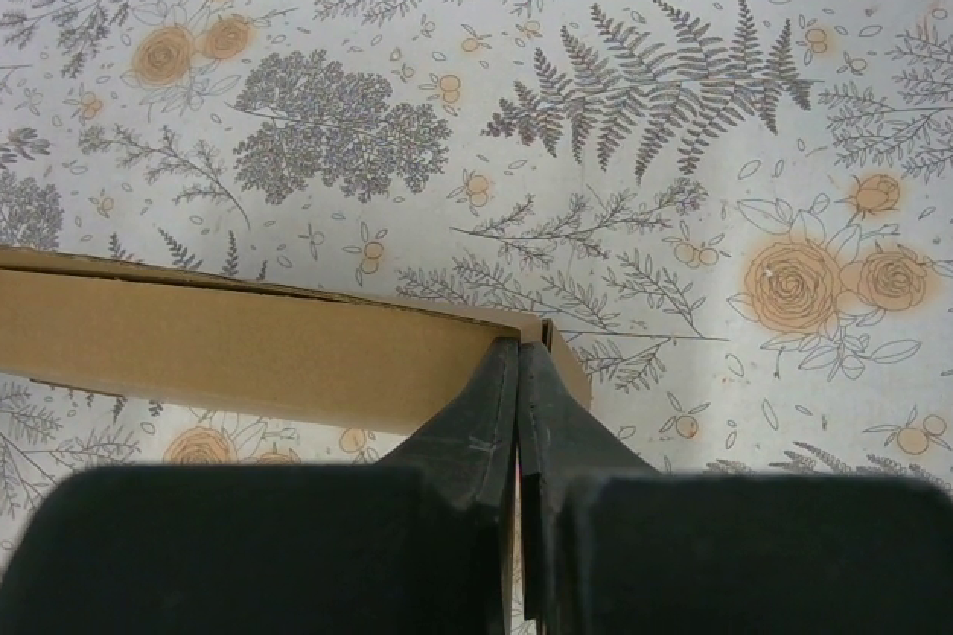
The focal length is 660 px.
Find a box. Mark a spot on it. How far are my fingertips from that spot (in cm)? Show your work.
Where the fingertips would meet: pixel (519, 358), depth ≈ 14.9 cm
Box: pixel (87, 323), depth ≈ 18.7 cm
Forward = object depth − fingertip depth = 18.7 − 14.9 = 3.8 cm
Right of the fingertips ≈ -12.4 cm
Down from the fingertips ≈ -0.5 cm
Distance = √(forward² + right² + down²) = √(3.8² + (-12.4)² + (-0.5)²) = 13.0 cm
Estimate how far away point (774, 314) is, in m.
0.29
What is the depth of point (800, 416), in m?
0.28
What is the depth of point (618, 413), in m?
0.29
